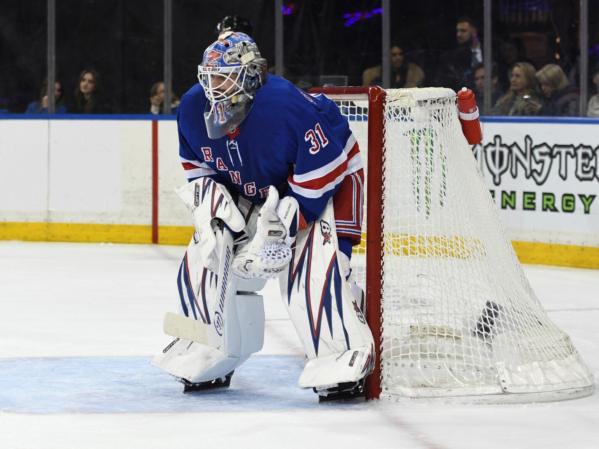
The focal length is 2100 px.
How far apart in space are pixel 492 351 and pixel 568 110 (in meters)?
6.40

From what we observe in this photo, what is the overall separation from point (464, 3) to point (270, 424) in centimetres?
826

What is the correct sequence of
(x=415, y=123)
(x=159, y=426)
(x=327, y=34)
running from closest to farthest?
(x=159, y=426) < (x=415, y=123) < (x=327, y=34)

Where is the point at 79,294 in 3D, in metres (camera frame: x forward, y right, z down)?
(10.09, -1.06, 0.34)

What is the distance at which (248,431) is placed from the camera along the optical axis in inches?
211

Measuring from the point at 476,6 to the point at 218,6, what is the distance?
7.01 feet

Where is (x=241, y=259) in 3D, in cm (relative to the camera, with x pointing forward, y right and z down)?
(588, -16, 10)

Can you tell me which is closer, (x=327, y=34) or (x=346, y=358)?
(x=346, y=358)

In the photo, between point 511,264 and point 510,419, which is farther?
point 511,264

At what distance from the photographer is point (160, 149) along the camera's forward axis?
1408cm

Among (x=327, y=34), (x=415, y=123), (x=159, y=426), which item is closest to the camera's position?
(x=159, y=426)

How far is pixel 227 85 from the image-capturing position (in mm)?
5718

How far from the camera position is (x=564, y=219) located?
12057mm

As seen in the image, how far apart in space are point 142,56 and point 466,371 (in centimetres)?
863

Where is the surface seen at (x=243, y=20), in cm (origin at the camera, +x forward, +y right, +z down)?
(1188, -32, -116)

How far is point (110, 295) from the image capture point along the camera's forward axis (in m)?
10.0

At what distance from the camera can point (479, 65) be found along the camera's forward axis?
13273 millimetres

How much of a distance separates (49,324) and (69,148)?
5.77 meters

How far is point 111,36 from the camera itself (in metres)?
14.6

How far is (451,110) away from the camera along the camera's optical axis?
675 centimetres

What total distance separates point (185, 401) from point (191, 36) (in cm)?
859

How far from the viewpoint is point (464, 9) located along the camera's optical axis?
44.1 feet

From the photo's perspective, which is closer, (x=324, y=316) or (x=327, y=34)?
(x=324, y=316)
